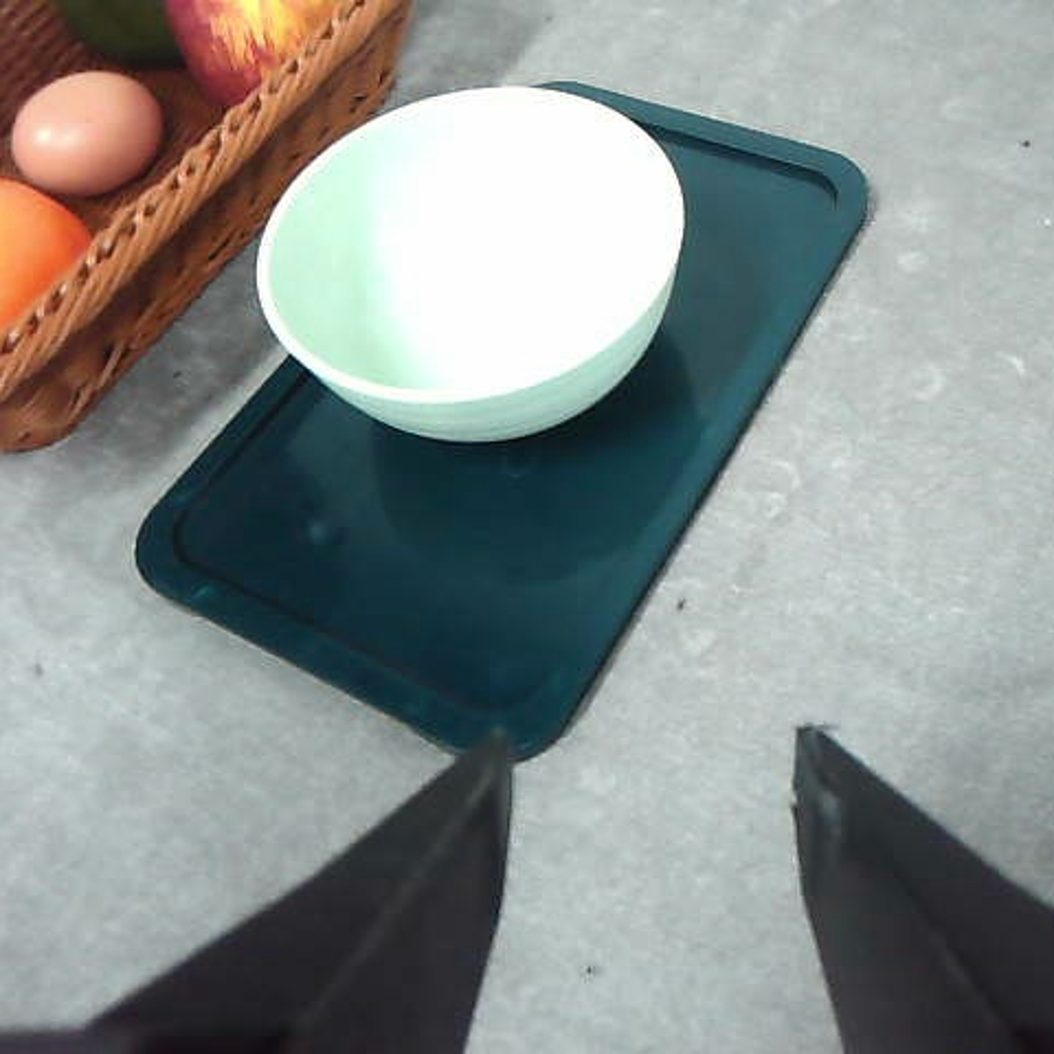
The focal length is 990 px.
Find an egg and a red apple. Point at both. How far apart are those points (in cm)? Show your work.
Egg: at (86, 132), depth ≈ 38.7 cm
Red apple: at (231, 42), depth ≈ 37.9 cm
Offset in the image plane ≈ 6.7 cm
Depth offset = 38.7 − 37.9 = 0.8 cm
Straight-line distance = √(offset in the image plane² + depth offset²) = √(6.7² + 0.8²) = 6.7 cm
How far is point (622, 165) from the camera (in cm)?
32.8
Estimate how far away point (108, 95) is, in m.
0.394
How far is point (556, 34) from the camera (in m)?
0.461
